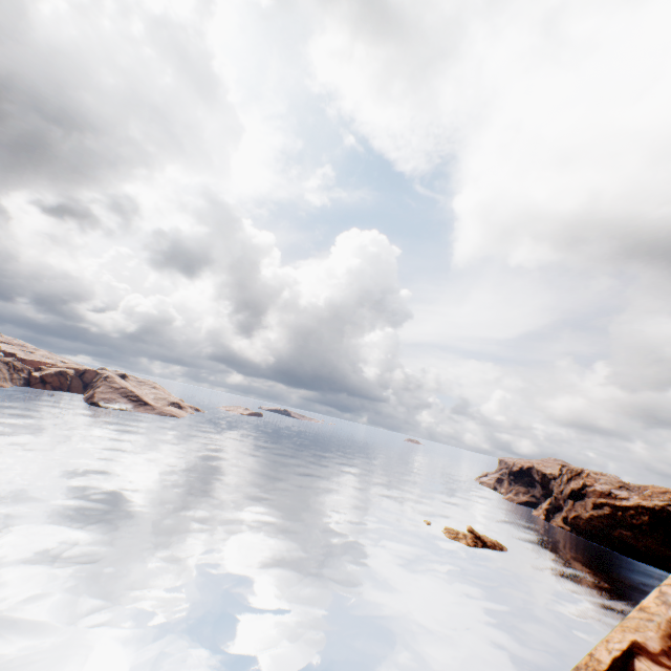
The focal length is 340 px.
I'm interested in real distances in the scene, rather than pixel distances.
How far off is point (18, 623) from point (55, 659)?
13.8ft

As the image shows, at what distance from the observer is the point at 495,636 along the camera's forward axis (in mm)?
30484

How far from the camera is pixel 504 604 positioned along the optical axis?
37.1m

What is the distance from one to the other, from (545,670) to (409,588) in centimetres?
1245

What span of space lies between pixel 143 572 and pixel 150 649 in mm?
8768

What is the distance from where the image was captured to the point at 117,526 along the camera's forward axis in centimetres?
3472

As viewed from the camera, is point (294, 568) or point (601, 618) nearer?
point (294, 568)

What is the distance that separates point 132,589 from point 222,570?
7.68m

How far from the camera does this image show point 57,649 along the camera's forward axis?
63.4ft

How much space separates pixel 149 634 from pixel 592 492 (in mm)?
91328

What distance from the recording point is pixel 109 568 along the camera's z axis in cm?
2764

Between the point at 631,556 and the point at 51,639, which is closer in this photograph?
the point at 51,639

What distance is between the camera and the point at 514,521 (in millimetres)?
78938

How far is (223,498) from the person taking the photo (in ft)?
164

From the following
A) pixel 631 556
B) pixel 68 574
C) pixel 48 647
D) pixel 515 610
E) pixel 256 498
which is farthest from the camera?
pixel 631 556

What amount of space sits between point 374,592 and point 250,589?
12564 mm

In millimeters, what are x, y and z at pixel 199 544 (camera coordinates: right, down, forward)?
(-14101, 21723, 34844)

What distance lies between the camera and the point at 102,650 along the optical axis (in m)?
19.9

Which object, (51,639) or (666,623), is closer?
(51,639)

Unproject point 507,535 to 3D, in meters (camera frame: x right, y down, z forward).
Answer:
(33.74, 39.07, 65.62)

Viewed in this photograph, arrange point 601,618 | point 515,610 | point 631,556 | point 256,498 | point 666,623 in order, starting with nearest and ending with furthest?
point 666,623 → point 515,610 → point 601,618 → point 256,498 → point 631,556

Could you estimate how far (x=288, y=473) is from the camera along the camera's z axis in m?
75.3

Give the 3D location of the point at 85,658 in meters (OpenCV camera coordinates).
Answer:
(-14.25, 18.44, 19.12)
